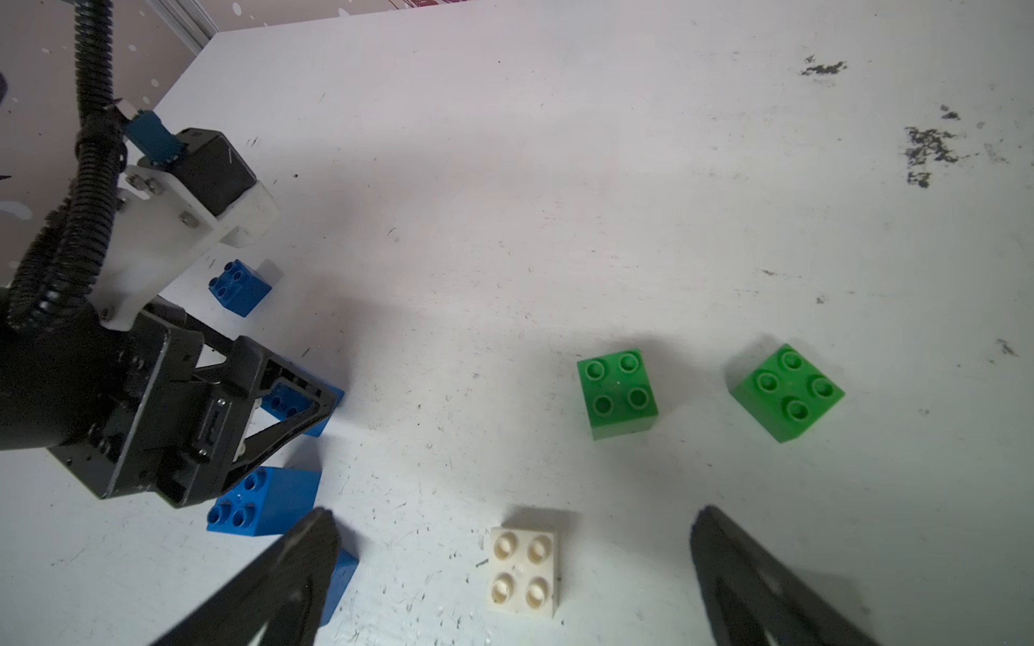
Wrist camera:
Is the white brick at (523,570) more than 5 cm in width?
no
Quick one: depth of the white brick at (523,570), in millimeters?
169 mm
